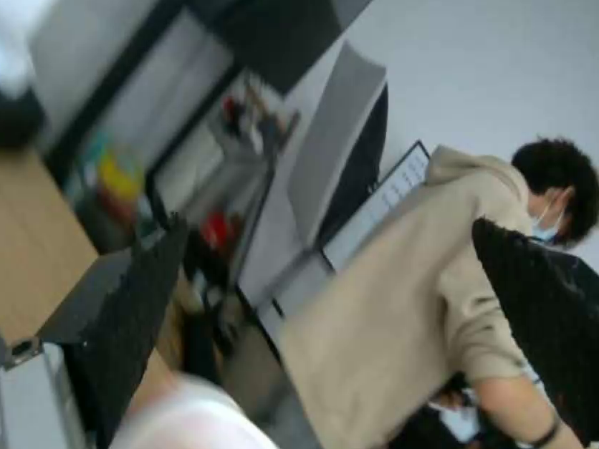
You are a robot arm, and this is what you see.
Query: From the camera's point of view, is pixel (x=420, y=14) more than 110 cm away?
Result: yes
